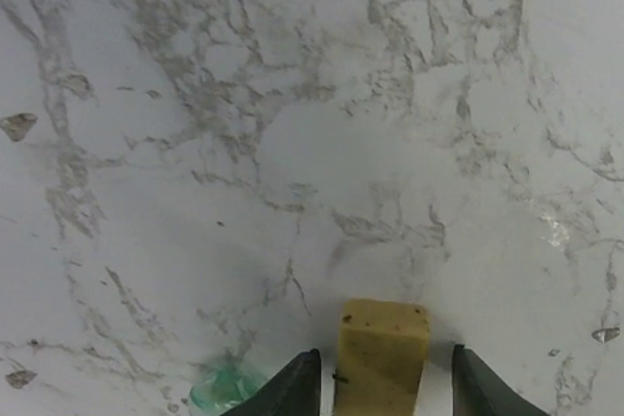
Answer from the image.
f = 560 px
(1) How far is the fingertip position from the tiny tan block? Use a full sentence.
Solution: Measured from the fingertips, the tiny tan block is 1.8 cm away.
